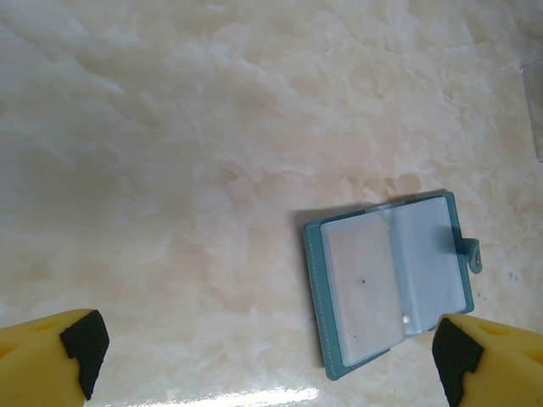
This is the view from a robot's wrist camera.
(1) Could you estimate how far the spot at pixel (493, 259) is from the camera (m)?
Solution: It's about 0.310 m away.
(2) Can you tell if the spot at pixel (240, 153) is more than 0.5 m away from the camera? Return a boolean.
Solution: false
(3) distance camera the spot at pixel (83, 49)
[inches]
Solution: 7.0 in, roughly.
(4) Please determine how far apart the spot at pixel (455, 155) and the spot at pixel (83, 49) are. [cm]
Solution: Roughly 29.7 cm.
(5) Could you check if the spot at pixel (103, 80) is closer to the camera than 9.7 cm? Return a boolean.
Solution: false
